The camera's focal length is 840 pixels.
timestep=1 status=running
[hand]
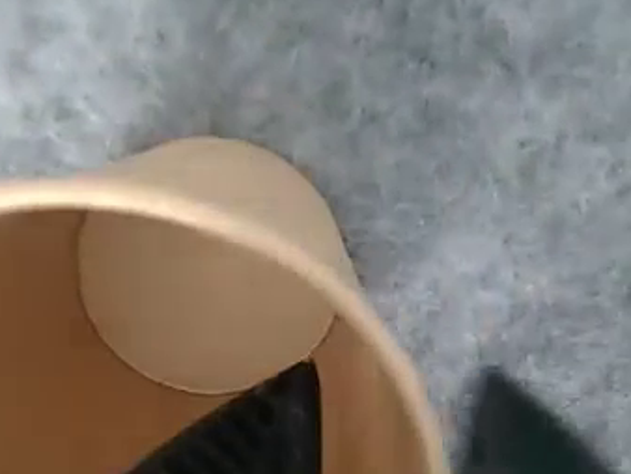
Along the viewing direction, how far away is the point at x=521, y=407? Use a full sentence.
Looking through the camera, the point at x=521, y=407 is about 12 cm away.
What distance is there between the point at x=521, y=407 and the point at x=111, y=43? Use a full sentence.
Taking depth into account, the point at x=521, y=407 and the point at x=111, y=43 are 11 cm apart.
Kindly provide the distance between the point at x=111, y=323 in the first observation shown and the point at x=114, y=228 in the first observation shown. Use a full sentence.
The actual distance between the point at x=111, y=323 in the first observation shown and the point at x=114, y=228 in the first observation shown is close to 2 cm.
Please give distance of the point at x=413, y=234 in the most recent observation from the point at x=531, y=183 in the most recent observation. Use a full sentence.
The point at x=413, y=234 in the most recent observation and the point at x=531, y=183 in the most recent observation sit about 3 cm from each other.
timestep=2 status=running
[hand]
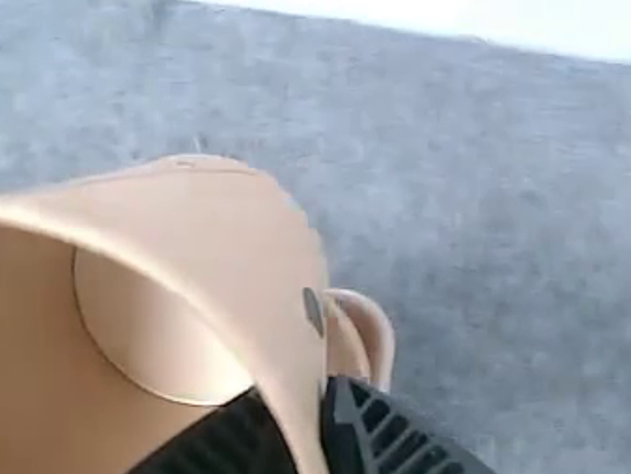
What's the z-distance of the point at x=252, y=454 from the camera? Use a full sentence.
The distance between the camera and the point at x=252, y=454 comes out to 12 cm.
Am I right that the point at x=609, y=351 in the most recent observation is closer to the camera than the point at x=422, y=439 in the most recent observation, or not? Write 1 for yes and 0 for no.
0
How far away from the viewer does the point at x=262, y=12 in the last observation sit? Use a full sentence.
The point at x=262, y=12 in the last observation sits 51 cm from the camera.
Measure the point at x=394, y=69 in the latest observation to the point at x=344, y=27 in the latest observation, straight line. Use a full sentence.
The 3D distance between the point at x=394, y=69 in the latest observation and the point at x=344, y=27 in the latest observation comes to 4 cm.
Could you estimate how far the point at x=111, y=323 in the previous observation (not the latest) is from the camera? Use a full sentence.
The point at x=111, y=323 in the previous observation (not the latest) sits 18 cm from the camera.
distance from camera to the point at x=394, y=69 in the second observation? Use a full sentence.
The point at x=394, y=69 in the second observation sits 48 cm from the camera.
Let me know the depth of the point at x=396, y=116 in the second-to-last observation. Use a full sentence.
The range from the camera to the point at x=396, y=116 in the second-to-last observation is 17 cm.
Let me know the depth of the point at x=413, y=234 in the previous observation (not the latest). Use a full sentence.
The z-distance from the camera to the point at x=413, y=234 in the previous observation (not the latest) is 18 cm.
